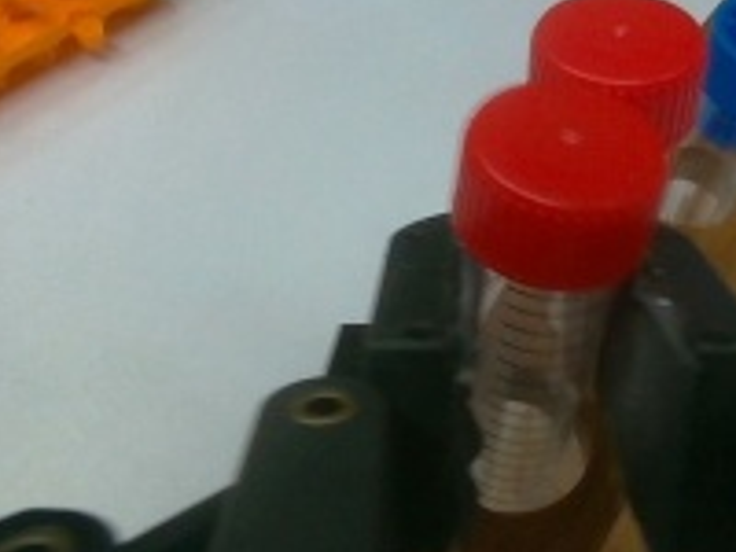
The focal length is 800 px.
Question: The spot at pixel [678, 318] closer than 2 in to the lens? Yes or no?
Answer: no

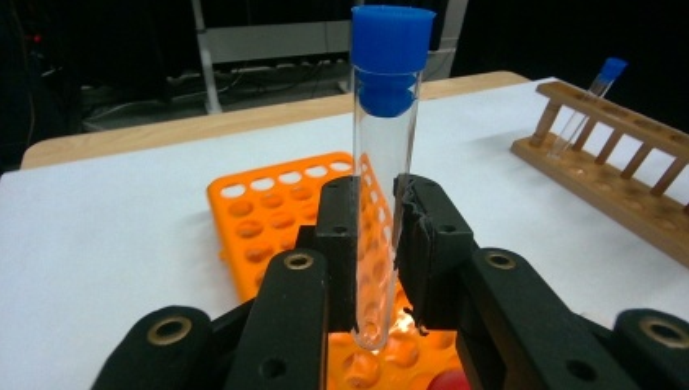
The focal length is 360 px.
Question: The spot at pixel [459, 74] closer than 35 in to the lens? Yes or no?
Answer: no

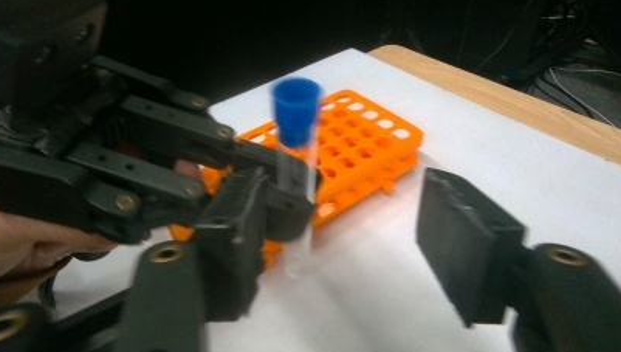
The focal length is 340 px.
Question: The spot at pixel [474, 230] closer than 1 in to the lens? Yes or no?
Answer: no

